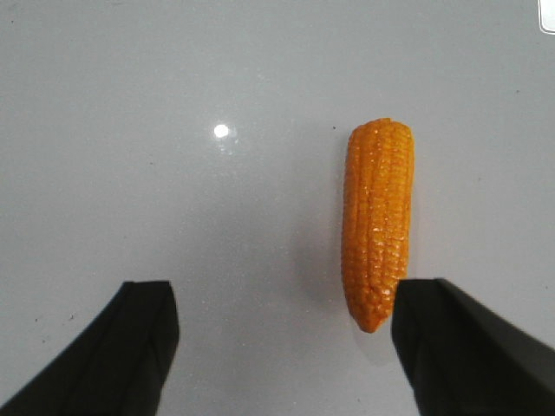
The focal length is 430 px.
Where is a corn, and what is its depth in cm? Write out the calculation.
Location: (380, 153)
Edge pixels: (369, 332), (382, 119)
Span in pixels = √((382 - 369)² + (332 - 119)²) = 213 px
Physical span ≈ 13.3 cm
Depth = focal length × physical span / span in pixels = 430 × 13.3 / 213 = 26.8 cm
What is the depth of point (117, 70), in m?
0.354
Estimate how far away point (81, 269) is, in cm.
29.1
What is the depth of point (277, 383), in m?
0.260
